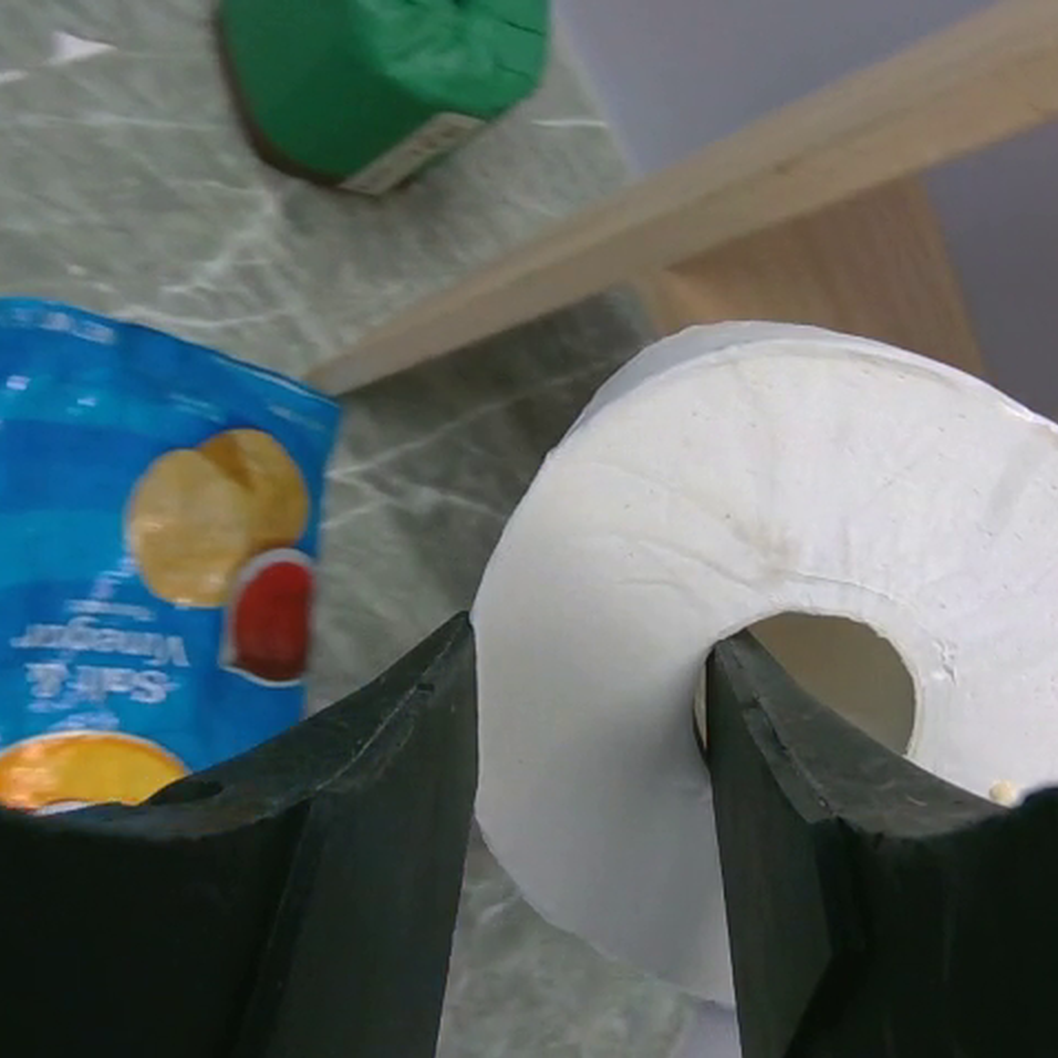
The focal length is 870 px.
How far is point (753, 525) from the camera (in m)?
0.13
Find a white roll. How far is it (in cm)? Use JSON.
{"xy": [758, 470], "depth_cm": 12.5}
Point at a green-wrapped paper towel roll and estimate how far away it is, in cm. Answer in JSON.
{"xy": [355, 89], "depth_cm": 33.4}
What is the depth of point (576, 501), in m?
0.13
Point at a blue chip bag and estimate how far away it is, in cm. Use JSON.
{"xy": [113, 481], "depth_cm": 30.0}
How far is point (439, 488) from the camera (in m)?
0.45
